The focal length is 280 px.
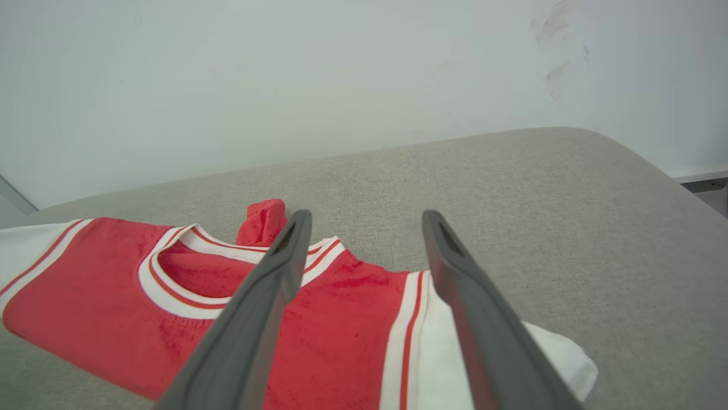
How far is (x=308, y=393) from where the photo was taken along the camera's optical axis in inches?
7.02

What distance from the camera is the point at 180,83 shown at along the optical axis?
54.5 centimetres

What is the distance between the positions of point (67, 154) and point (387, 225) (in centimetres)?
84.7

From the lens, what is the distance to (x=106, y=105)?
575 mm

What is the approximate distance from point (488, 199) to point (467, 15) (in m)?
0.365

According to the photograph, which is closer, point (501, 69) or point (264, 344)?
point (264, 344)

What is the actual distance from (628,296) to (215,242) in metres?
0.330

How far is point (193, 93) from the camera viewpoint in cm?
55.9

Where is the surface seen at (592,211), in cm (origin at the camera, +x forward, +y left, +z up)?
(26.4, -22.4, -1.0)

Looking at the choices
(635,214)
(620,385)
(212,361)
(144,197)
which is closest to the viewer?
(212,361)

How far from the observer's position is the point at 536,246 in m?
0.241

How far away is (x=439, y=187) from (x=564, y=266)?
145 mm

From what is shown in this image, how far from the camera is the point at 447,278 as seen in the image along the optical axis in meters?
0.083

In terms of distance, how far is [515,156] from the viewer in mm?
359

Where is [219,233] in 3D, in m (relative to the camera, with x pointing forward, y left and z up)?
(0.322, 0.167, -0.038)

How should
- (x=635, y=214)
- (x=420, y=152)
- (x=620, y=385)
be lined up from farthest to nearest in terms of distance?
(x=420, y=152)
(x=635, y=214)
(x=620, y=385)

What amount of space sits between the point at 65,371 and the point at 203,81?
50.6cm

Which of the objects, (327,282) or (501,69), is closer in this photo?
(327,282)

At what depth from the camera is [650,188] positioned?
0.925ft

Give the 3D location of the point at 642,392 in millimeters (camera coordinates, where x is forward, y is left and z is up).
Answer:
(152, -166, -114)

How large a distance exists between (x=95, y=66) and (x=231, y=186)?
42.7cm

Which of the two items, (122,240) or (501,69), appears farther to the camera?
(501,69)

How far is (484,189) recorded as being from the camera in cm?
30.9
